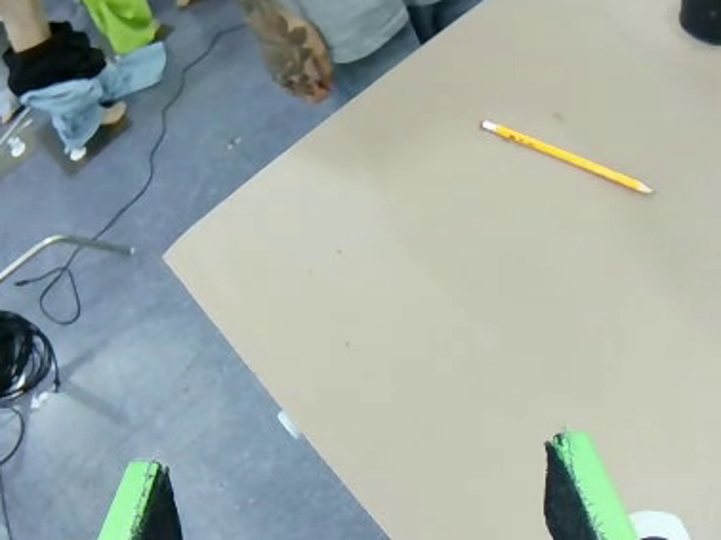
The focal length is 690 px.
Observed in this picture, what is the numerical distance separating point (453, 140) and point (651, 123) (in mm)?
194

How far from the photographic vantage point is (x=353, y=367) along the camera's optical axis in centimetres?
56.1

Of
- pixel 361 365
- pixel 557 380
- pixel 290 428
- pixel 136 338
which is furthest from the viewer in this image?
pixel 136 338

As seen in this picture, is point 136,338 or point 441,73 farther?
point 136,338

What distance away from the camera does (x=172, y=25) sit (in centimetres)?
251.4

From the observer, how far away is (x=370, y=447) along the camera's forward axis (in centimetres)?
52.0

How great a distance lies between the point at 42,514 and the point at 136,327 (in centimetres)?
56.1

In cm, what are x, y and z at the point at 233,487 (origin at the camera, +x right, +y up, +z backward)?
(-28.1, -48.7, -148.0)

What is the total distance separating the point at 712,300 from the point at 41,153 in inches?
93.41

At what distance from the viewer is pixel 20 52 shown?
75.15 inches

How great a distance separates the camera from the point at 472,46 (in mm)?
720

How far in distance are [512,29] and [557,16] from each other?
0.182 ft

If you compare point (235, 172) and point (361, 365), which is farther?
point (235, 172)

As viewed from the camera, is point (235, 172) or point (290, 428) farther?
point (235, 172)

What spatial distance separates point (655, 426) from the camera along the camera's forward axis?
18.52 inches

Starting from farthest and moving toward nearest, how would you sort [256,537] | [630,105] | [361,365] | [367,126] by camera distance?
[256,537] → [367,126] → [630,105] → [361,365]

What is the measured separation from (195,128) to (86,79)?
0.40 m

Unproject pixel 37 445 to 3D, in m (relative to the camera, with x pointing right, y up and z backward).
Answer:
(-0.863, -0.472, -1.674)

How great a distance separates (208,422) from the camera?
158.3cm

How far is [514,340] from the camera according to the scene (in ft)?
1.76

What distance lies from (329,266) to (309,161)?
131 millimetres

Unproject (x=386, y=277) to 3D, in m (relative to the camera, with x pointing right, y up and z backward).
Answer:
(0.022, -0.007, -0.597)

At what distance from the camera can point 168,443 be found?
157.9 centimetres
